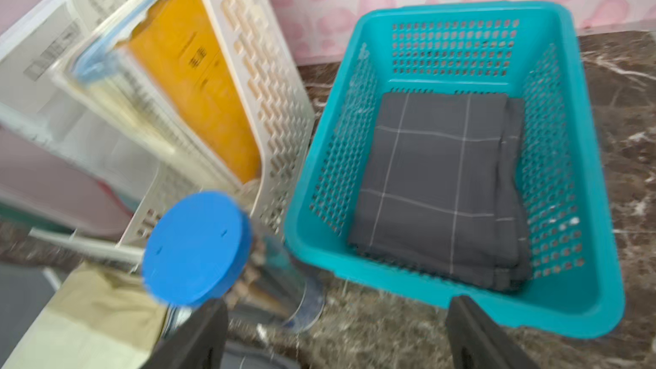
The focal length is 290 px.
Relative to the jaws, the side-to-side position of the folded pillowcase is 12 cm right.
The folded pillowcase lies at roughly 34 cm from the camera.
